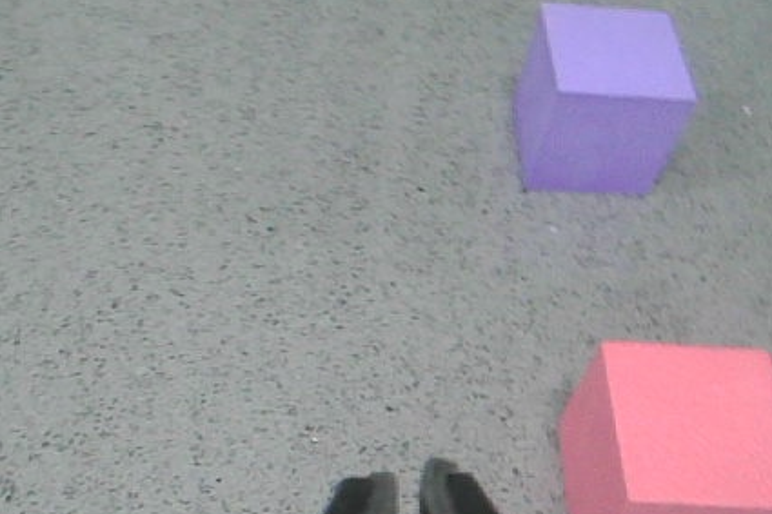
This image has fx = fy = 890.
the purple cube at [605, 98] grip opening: 8.6 centimetres
